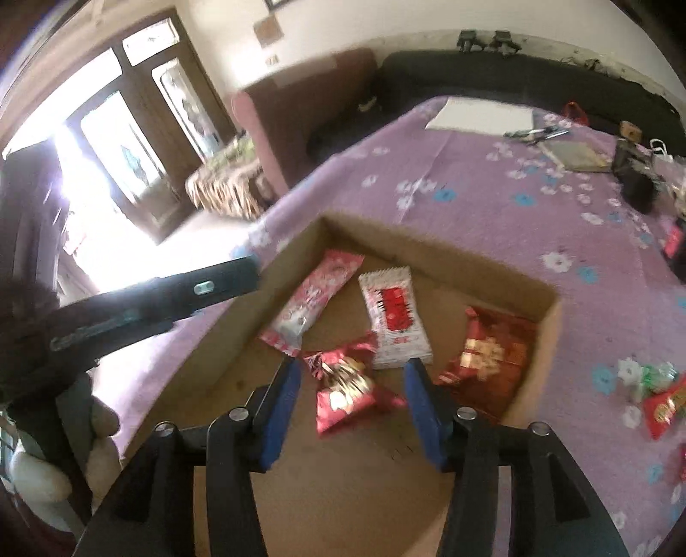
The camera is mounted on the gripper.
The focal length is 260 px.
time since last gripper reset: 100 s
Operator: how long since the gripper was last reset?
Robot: 100 s
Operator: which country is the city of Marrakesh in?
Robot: Marrakesh is in Morocco.
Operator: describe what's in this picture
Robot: A gripper with blue-padded fingers is over a cardboard box of wrapped sweets on a flowery purple tablecloth, with a sofa and a bright doorway behind.
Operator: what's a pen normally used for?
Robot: It's used for writing or drawing with ink.
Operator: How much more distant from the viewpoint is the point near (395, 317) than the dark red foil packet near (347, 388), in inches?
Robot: 1.2 inches
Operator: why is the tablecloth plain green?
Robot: It isn't, it's purple with flowers.
